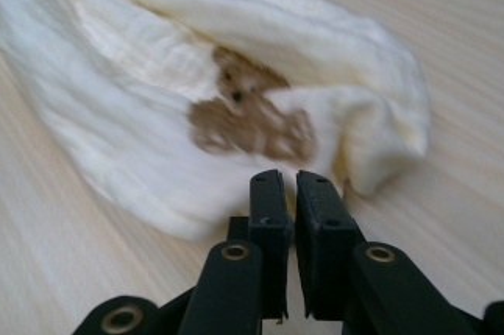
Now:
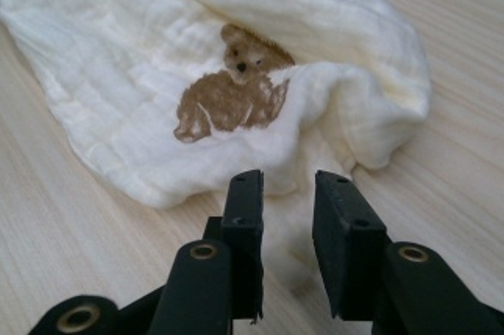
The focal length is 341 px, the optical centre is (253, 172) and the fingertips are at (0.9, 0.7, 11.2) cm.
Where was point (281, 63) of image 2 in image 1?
[275, 86]
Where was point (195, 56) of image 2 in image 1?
[186, 78]
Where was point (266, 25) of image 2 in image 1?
[258, 52]
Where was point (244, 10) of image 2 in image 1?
[234, 37]
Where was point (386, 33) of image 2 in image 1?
[385, 64]
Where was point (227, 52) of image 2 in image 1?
[219, 75]
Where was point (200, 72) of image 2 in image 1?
[193, 96]
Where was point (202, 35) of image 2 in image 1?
[191, 56]
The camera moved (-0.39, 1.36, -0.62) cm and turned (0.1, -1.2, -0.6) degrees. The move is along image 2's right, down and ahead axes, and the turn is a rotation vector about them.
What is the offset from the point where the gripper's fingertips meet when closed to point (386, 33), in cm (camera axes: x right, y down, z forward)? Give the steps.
Match in image 1: (385, 64)
Lens distortion: small
With the camera's turn undone = (385, 64) rotated by (-0.1, 1.2, 0.6) degrees = (394, 65)
Disparity in y = 65 - 33 = 32 px
Pixels from centre = 65 - 172 = -107 px
Depth = (focal length * move down - pixels from centre * move ahead) / disparity = (341 * 1.36 - (-107) * (-0.62)) / 32 = (463.76 - 66.34) / 32 = 397.42 / 32 = 12.4 cm
Right of the camera = (x - centre x) * depth / focal length = (386 - 253) * 12.4 / 341 = 4.8 cm
Down from the camera = (y - centre y) * depth / focal length = (33 - 172) * 12.4 / 341 = -5.1 cm
Offset = (right, down, depth) - fingertips = (4.8, -5.1, 12.4) - (0.9, 0.7, 11.2) = (3.9, -5.8, 1.2) cm
Between the fingers? no
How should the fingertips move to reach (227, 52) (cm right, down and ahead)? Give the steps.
Match in image 1: (219, 75)
Lens distortion: small
With the camera's turn undone = (219, 75) rotated by (-0.1, 1.2, 0.6) degrees = (227, 76)
Disparity in y = 76 - 52 = 24 px
Pixels from centre = 76 - 172 = -96 px
Depth = (focal length * move down - pixels from centre * move ahead) / disparity = (341 * 1.36 - (-96) * (-0.62)) / 24 = (463.76 - 59.52) / 24 = 404.24 / 24 = 16.8 cm
Right of the camera = (x - centre x) * depth / focal length = (227 - 253) * 16.8 / 341 = -1.3 cm
Down from the camera = (y - centre y) * depth / focal length = (52 - 172) * 16.8 / 341 = -5.9 cm
Offset = (right, down, depth) - fingertips = (-1.3, -5.9, 16.8) - (0.9, 0.7, 11.2) = (-2.2, -6.6, 5.6) cm
Between the fingers? no
